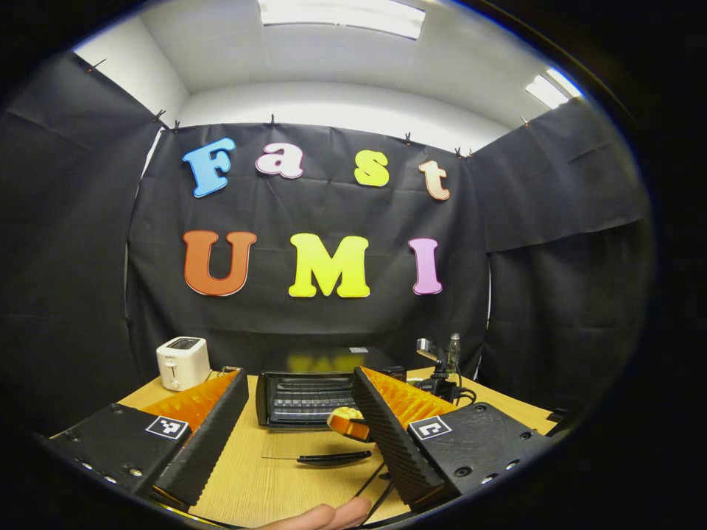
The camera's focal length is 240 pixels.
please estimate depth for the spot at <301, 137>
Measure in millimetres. Somewhere near 993 millimetres.
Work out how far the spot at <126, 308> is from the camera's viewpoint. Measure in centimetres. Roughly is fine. It's about 58 centimetres away.
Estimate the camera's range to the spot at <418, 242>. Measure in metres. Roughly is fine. Looks like 1.02 metres.
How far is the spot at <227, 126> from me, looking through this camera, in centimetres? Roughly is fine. Approximately 89 centimetres.
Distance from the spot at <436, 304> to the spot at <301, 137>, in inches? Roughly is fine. Around 43 inches, point to point.
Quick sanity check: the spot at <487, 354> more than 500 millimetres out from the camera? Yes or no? yes
